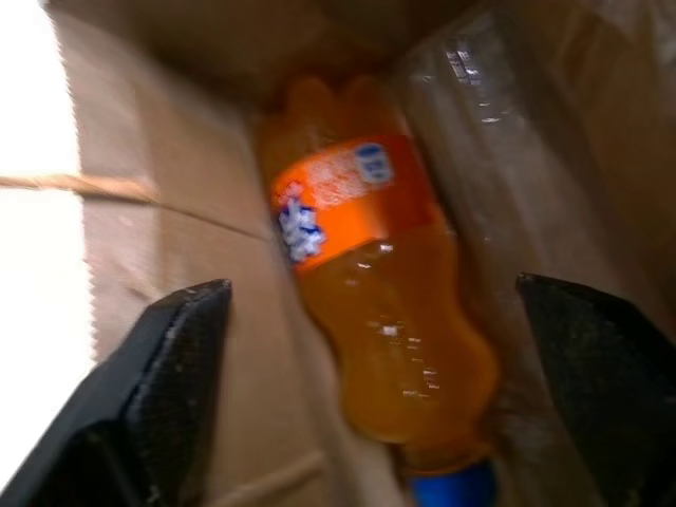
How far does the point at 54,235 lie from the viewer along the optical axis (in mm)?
85

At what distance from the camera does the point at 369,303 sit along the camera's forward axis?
5.01 inches

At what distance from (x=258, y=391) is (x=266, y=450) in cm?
1.4

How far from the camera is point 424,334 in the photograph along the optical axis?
0.403 ft

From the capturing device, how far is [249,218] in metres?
0.133

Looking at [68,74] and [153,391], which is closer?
[153,391]

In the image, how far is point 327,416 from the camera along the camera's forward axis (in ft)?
0.399

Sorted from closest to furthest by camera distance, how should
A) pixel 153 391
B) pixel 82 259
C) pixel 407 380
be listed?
1. pixel 153 391
2. pixel 82 259
3. pixel 407 380

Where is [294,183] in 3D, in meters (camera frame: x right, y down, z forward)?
(-0.013, -0.022, 0.136)

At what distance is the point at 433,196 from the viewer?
0.468 ft

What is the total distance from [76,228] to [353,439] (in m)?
0.092

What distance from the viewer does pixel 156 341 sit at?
0.068m

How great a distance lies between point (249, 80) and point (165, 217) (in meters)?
0.071

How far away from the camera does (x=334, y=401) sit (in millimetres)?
126

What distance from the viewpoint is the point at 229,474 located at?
0.285 feet

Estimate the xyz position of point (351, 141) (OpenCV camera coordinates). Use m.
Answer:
(0.006, -0.036, 0.135)

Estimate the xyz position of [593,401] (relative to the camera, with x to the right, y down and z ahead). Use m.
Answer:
(0.047, 0.027, 0.075)

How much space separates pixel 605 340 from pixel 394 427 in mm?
66

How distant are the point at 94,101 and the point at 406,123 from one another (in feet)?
0.328

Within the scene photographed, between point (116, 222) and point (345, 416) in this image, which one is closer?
point (116, 222)

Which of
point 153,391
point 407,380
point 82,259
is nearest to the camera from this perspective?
point 153,391
